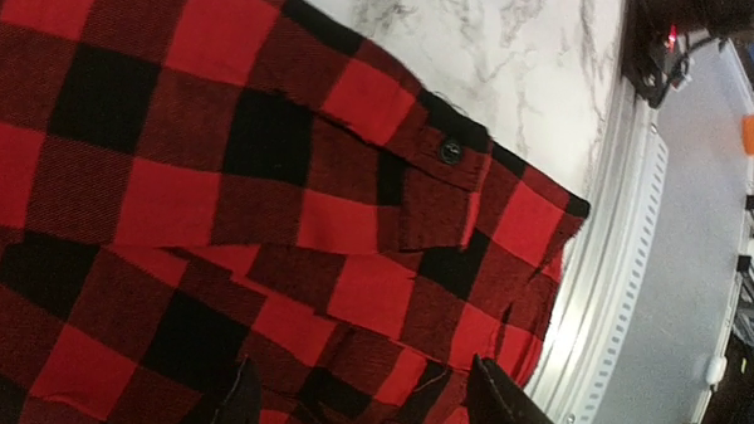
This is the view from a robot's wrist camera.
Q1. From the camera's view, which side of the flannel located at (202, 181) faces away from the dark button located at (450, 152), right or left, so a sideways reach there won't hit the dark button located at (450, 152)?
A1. left

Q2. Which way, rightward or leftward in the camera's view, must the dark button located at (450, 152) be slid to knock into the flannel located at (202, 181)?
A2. leftward

